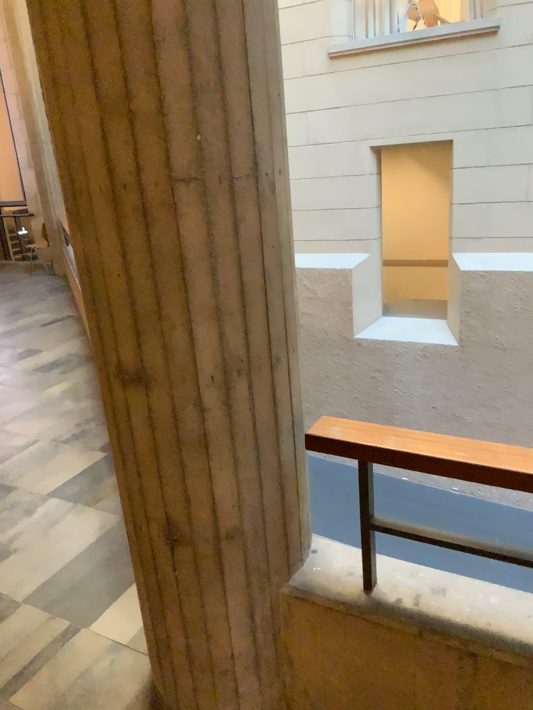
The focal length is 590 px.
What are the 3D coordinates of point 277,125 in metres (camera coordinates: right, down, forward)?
(0.03, -0.48, 1.28)

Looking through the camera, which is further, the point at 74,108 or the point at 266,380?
the point at 266,380

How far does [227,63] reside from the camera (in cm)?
117

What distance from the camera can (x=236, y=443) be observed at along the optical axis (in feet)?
4.60

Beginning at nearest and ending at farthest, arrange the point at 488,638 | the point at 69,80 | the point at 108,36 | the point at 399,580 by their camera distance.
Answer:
the point at 108,36 → the point at 69,80 → the point at 488,638 → the point at 399,580

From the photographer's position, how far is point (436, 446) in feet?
4.35

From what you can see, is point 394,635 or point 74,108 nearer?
point 74,108

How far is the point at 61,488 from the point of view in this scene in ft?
10.1

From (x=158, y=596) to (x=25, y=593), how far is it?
103 cm

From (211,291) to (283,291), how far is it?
187 mm

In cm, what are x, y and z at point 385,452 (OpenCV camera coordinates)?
(28, 24, 135)

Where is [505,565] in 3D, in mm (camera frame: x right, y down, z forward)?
(616, 562, 1516)

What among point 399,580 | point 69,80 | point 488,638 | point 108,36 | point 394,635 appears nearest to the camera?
point 108,36

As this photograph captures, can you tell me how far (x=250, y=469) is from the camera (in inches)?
56.6

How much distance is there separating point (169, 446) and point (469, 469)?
26.8 inches

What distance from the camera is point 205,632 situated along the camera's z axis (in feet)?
5.18

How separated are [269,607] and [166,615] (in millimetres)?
279

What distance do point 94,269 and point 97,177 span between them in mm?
211

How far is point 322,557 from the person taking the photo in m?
1.66

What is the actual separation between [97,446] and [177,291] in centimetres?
246

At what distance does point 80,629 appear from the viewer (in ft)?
6.92

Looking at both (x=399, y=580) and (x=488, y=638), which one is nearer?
(x=488, y=638)

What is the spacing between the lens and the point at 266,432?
1.44 metres
